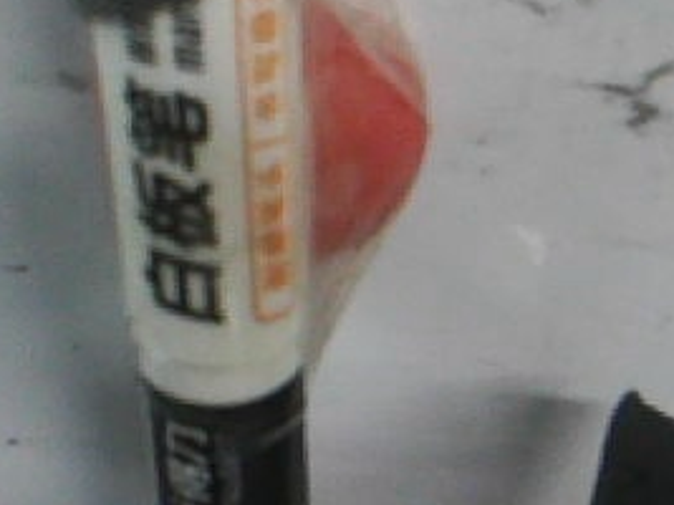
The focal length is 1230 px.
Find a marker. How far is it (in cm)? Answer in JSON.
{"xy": [203, 99], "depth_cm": 8.7}
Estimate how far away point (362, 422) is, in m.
0.140
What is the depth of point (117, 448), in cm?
14.7
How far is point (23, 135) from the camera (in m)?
0.123
